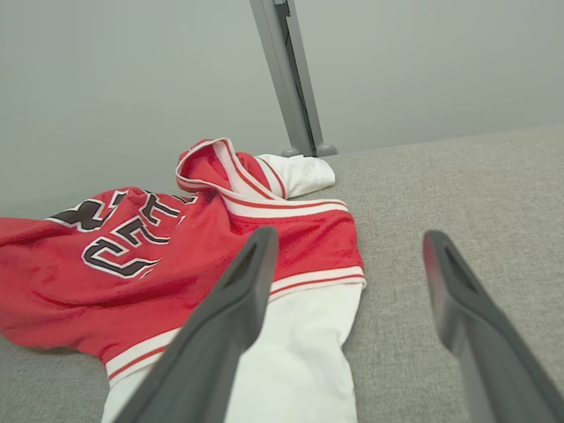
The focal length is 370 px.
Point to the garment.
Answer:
[99,270]

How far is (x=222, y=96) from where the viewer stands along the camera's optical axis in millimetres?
691

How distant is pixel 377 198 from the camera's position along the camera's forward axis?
0.311 meters

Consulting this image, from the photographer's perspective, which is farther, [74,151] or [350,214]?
[74,151]

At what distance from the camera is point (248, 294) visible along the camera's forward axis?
83 millimetres

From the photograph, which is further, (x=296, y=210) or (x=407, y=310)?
(x=296, y=210)

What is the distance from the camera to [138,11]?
0.632m

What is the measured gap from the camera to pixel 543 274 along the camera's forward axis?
0.666 feet

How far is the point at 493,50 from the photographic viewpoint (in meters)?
0.548

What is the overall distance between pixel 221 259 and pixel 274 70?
1.601 ft

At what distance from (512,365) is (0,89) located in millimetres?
921

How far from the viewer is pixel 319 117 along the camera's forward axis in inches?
26.76

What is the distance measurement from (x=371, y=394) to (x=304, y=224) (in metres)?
0.123

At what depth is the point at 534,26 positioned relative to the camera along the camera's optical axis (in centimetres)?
51.4

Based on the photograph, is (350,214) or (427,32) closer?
(350,214)

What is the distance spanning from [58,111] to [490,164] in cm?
76.4

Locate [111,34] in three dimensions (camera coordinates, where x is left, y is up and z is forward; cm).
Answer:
(27.3, 28.8, 66.1)

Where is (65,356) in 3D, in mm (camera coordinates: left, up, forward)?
(136, -93, 259)
